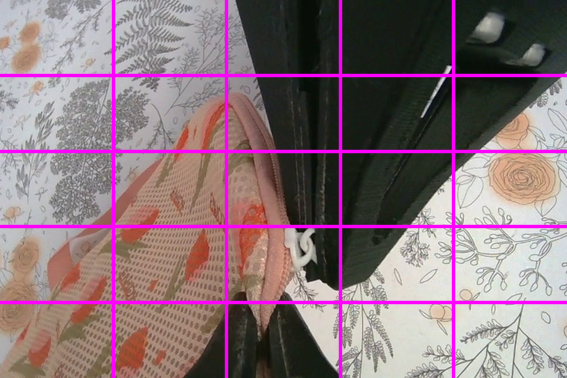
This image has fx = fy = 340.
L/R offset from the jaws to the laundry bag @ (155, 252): 4.9 centimetres to the left
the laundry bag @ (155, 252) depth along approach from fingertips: 5.8 centimetres
